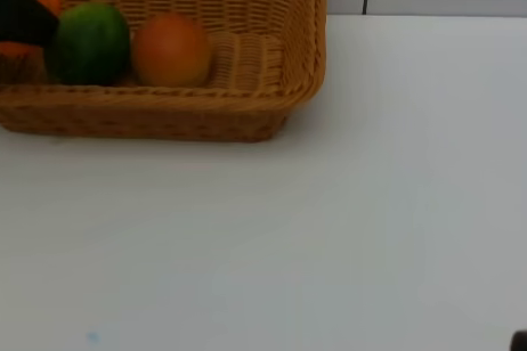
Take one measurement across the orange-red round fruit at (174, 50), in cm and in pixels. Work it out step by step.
Real size ~ 6.8 cm
Opposite edges: (131, 50), (213, 50)
Apparent size = 213 - 131 = 82 px
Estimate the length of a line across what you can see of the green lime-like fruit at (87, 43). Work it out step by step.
Real size ~ 6.3 cm
Opposite edges: (51, 43), (129, 43)
Apparent size = 129 - 51 = 78 px
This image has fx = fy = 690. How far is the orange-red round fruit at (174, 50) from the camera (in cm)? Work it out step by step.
Distance from the camera = focal length * real size / apparent size = 690 * 6.8 / 82 = 57.2 cm
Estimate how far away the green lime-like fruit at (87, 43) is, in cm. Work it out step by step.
Distance from the camera = focal length * real size / apparent size = 690 * 6.3 / 78 = 55.7 cm
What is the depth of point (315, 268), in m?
0.466
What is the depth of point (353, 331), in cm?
43.3
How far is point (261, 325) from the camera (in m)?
0.438
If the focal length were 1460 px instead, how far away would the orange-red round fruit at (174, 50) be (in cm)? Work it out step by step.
Distance from the camera = focal length * real size / apparent size = 1460 * 6.8 / 82 = 121.1 cm
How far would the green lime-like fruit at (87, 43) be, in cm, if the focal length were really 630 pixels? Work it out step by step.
Distance from the camera = focal length * real size / apparent size = 630 * 6.3 / 78 = 50.9 cm
